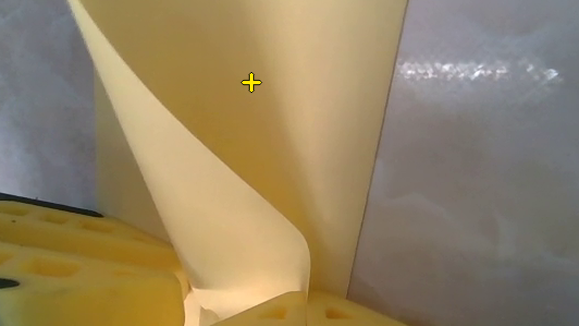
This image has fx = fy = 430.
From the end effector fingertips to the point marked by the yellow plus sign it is 51 mm.
